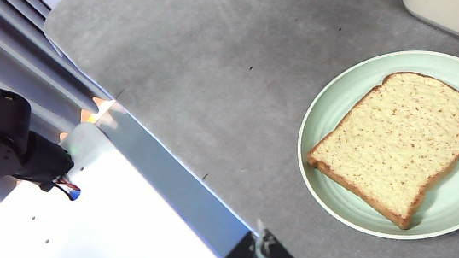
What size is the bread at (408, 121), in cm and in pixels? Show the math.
True size: about 14.1 cm
Edges: (355, 194), (439, 80)
Apparent size = sqrt((439 - 355)^2 + (194 - 80)^2) = 142 px
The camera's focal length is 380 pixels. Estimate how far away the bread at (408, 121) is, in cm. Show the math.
Distance from the camera = focal length * true size / apparent size = 380 * 14.1 / 142 = 37.7 cm
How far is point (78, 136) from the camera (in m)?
0.557
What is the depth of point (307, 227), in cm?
38.6
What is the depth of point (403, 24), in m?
0.444
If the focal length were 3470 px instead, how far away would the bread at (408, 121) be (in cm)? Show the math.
Distance from the camera = focal length * true size / apparent size = 3470 * 14.1 / 142 = 344.6 cm
